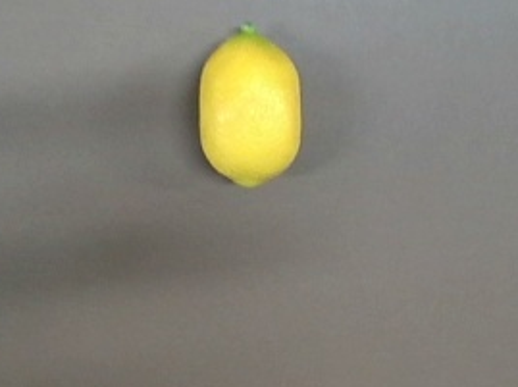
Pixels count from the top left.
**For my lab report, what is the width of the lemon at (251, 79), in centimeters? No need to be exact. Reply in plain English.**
From the image, the width of the lemon at (251, 79) is estimated at 6 centimeters.

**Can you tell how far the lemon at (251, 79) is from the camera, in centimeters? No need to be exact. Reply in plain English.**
Looking through the camera, the lemon at (251, 79) is about 41 centimeters away.

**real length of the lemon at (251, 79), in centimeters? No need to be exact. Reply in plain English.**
The longest side of the lemon at (251, 79) is approximately 9 centimeters.

